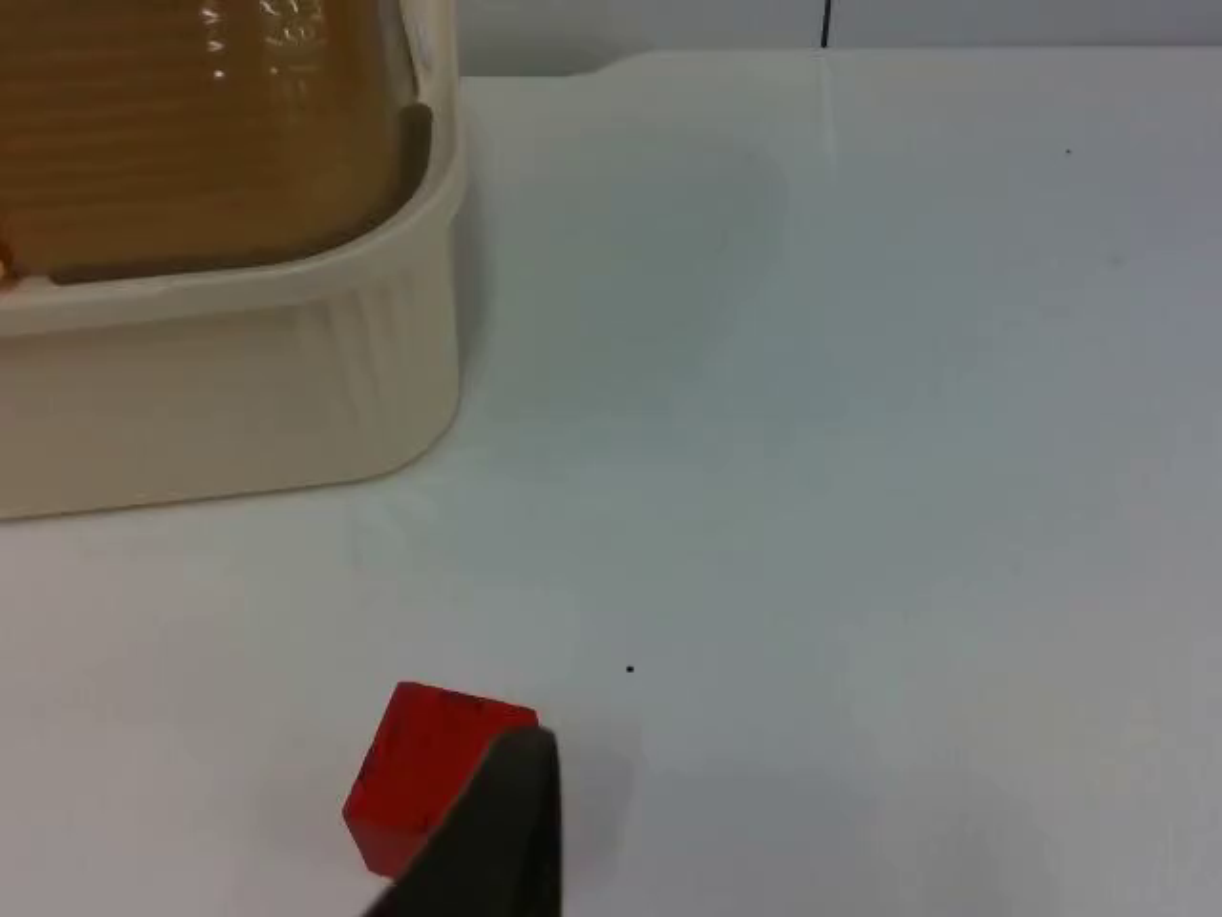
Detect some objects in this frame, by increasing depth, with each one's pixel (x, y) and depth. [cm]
red cube: [428, 744]; 37.7 cm
brown cardboard box: [138, 136]; 38.7 cm
beige plastic bin: [340, 363]; 45.0 cm

